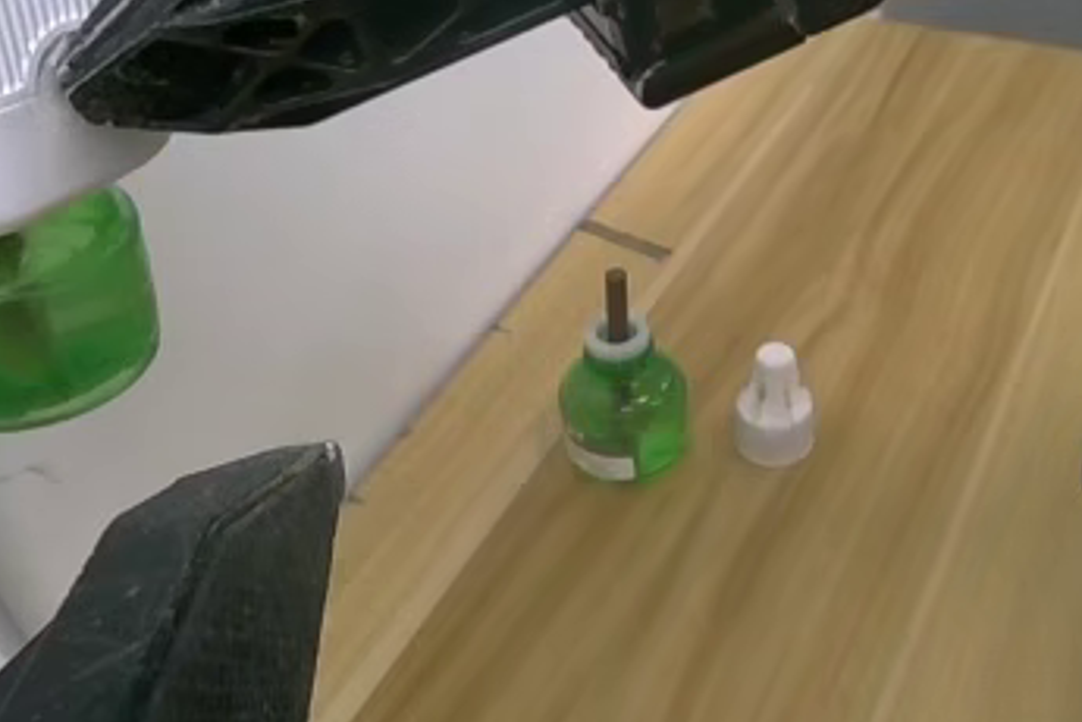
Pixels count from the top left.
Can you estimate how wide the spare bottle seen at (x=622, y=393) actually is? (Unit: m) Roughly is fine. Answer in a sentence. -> The estimated width of the spare bottle seen at (x=622, y=393) is 0.04 m.
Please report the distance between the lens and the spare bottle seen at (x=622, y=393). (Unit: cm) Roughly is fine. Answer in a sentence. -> Looking through the camera, the spare bottle seen at (x=622, y=393) is about 40 cm away.
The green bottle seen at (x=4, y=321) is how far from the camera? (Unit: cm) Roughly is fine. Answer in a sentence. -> The depth of the green bottle seen at (x=4, y=321) is 18 cm.
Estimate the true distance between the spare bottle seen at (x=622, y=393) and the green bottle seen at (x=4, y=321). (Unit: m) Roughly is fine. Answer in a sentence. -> The straight-line distance between the spare bottle seen at (x=622, y=393) and the green bottle seen at (x=4, y=321) is 0.24 m.
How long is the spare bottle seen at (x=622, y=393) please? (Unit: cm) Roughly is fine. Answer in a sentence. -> Taking its longest dimension, the spare bottle seen at (x=622, y=393) measures about 7 cm.
